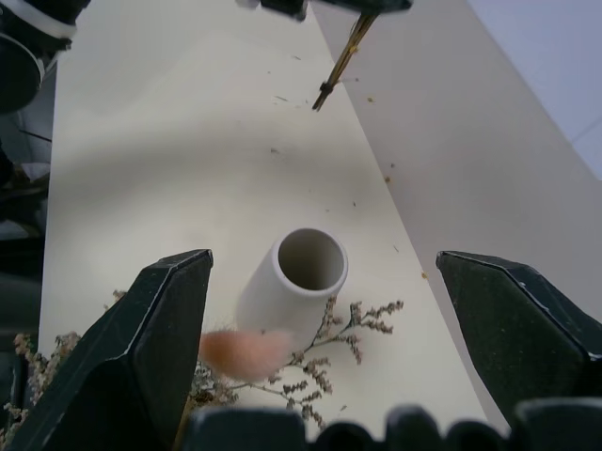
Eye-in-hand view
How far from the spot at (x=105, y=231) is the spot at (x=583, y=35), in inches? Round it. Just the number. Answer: 28
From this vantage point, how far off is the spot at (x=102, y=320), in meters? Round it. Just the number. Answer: 0.07
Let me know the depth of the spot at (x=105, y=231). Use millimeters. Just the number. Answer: 372
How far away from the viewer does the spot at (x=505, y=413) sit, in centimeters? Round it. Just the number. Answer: 8
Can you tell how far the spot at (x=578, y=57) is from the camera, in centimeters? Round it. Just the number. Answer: 57
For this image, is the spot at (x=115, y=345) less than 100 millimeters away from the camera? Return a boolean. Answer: true
